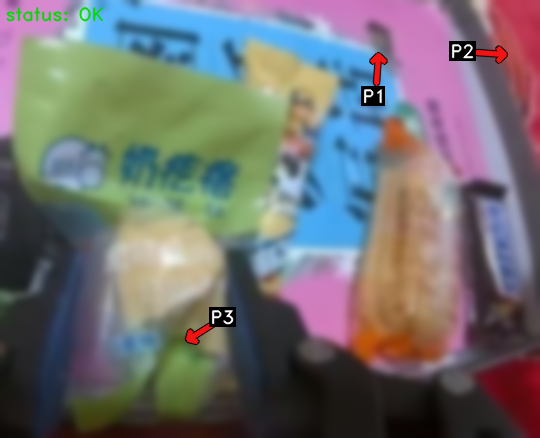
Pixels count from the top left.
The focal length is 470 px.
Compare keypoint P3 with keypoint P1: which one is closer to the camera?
keypoint P3
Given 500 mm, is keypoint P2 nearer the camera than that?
yes
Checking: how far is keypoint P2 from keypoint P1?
143 mm
